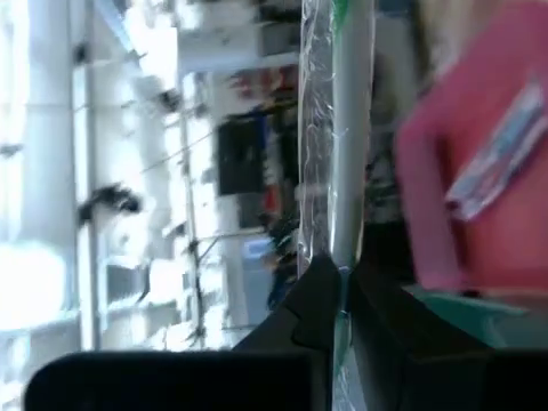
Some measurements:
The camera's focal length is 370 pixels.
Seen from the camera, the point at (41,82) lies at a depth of 2.7 meters.
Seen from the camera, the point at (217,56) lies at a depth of 3.5 meters.
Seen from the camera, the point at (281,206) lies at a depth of 3.2 meters.
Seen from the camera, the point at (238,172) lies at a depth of 3.2 meters.
